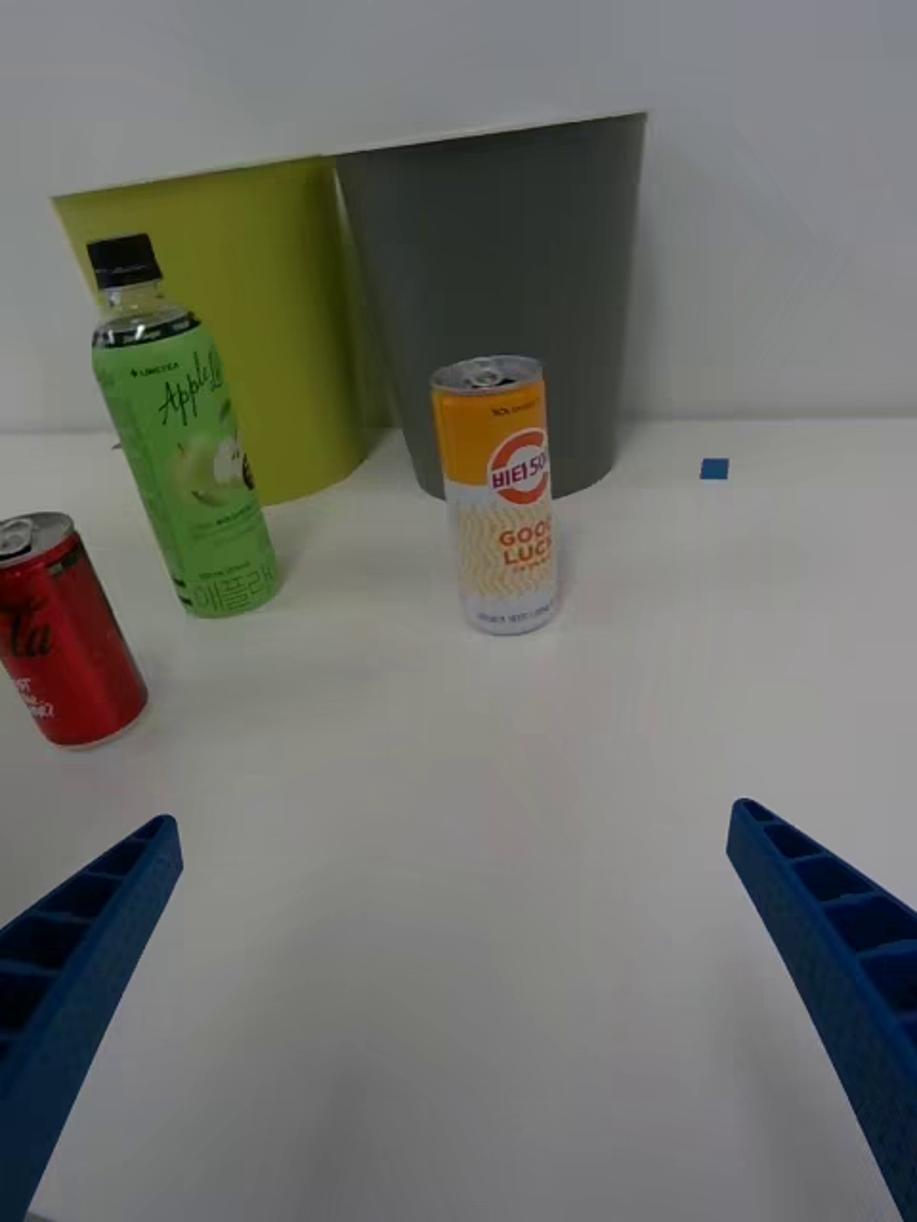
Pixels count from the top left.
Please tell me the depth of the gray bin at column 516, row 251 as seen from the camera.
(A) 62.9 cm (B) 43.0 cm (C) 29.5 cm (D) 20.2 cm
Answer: B
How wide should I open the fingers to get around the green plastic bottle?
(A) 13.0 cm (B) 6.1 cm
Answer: B
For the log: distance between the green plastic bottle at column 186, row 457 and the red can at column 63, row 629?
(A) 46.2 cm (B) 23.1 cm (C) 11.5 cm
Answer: C
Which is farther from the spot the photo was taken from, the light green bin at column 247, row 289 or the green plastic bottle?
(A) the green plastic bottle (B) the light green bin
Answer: B
